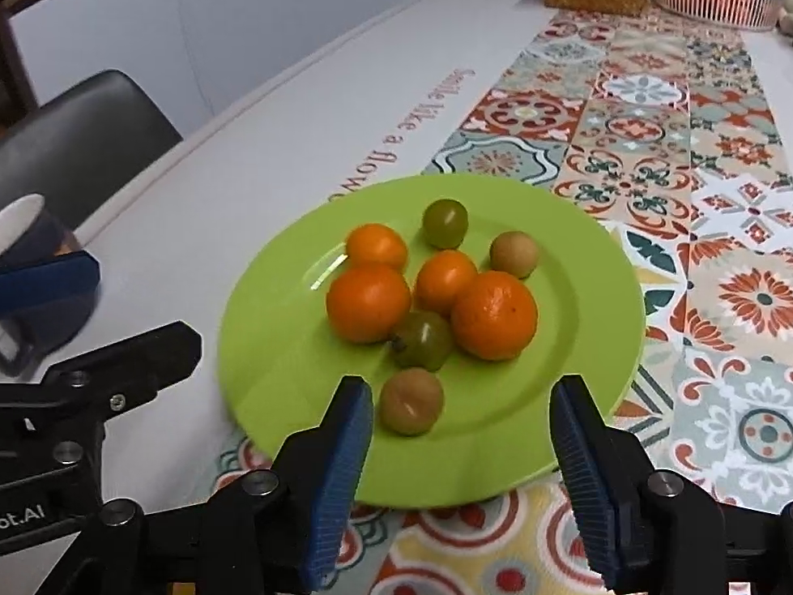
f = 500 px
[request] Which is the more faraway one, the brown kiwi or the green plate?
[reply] From the camera's viewpoint, the farther of the brown kiwi and the green plate is the green plate.
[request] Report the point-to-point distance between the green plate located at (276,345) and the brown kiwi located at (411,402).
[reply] The Euclidean distance from the green plate to the brown kiwi measures 8.7 cm.
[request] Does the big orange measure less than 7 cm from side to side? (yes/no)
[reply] yes
